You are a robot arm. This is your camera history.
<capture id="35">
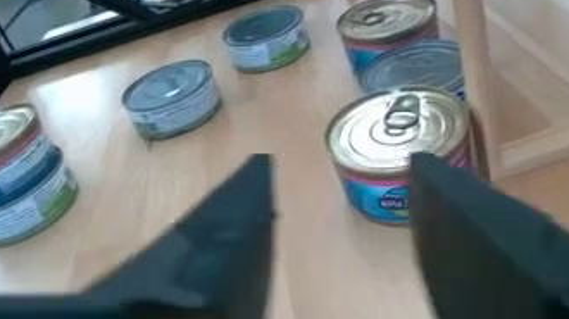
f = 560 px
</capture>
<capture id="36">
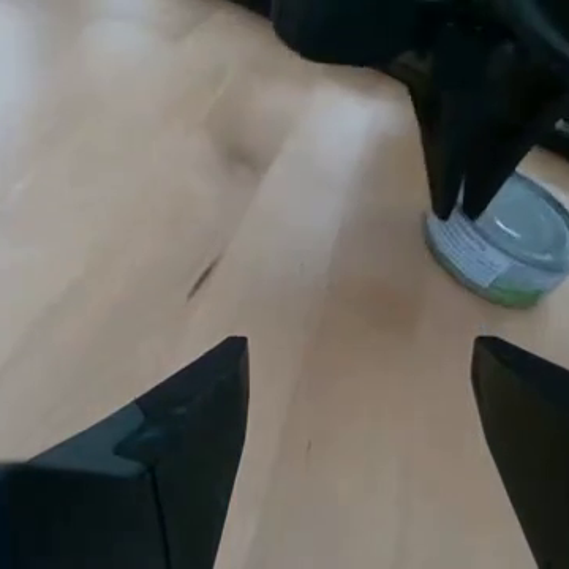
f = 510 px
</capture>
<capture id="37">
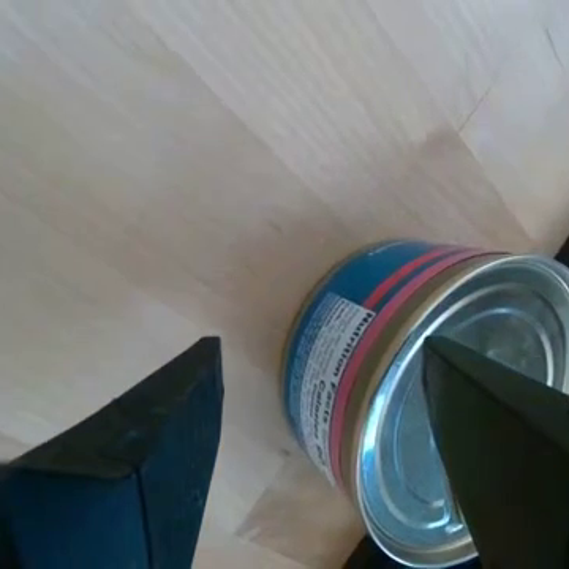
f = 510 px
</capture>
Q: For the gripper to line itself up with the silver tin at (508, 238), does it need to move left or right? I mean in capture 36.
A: Right.
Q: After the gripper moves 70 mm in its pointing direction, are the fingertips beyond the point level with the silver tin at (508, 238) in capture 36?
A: Nope.
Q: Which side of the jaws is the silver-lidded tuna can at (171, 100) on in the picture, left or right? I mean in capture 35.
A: Left.
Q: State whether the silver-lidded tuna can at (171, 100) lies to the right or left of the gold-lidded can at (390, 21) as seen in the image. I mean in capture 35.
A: Left.
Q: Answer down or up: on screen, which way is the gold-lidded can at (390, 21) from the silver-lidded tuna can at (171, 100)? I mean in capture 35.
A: Up.
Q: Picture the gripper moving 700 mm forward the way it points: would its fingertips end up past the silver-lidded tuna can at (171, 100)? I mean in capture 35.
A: Yep.
